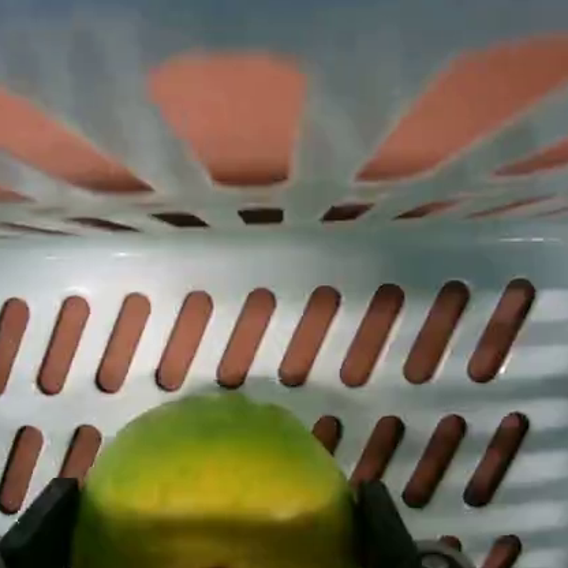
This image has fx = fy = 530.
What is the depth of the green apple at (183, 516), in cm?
13.0
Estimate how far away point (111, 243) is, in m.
0.180
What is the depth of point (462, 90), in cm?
4.0
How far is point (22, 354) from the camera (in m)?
0.189
